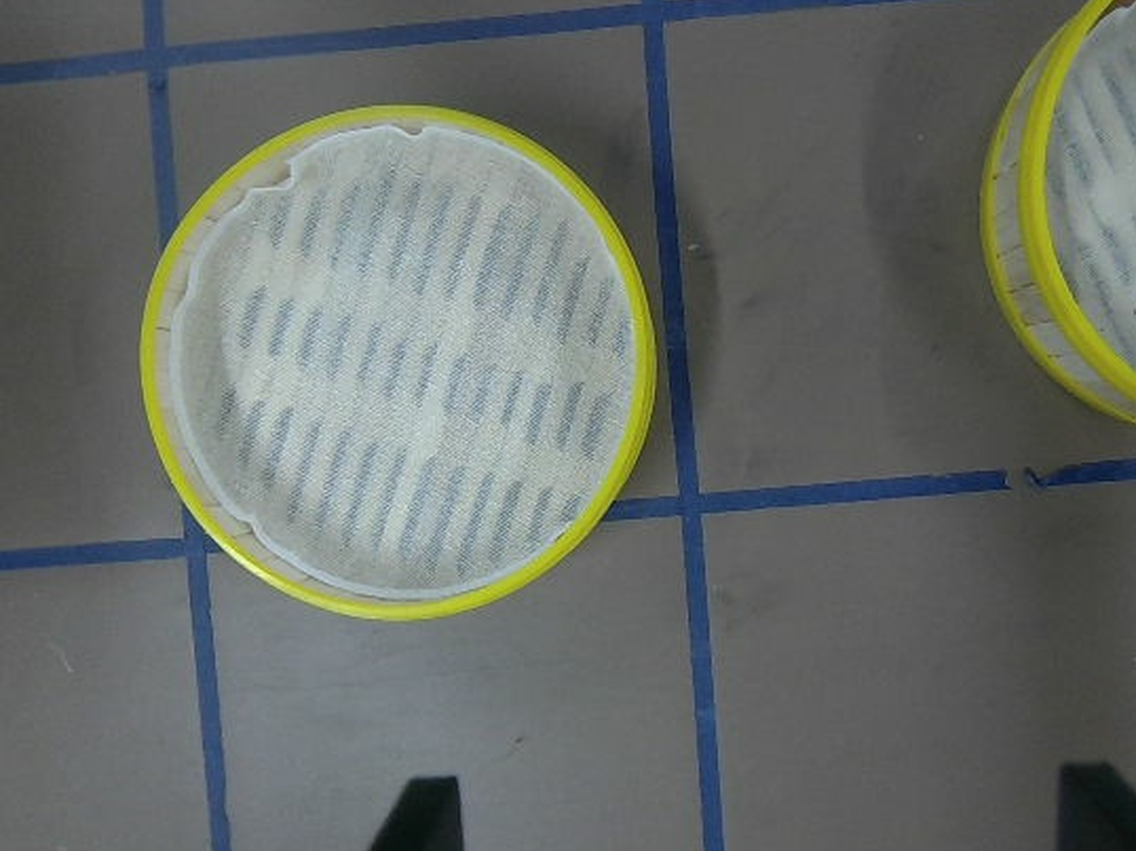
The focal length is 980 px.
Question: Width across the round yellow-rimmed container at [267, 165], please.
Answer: Around 8.5 in, I'd say.

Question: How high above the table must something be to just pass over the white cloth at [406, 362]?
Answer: It reaches 2.3 in.

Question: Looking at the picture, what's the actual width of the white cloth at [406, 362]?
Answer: 7.9 in or so.

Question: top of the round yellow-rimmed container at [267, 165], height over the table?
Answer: Its top is 2.6 in up.

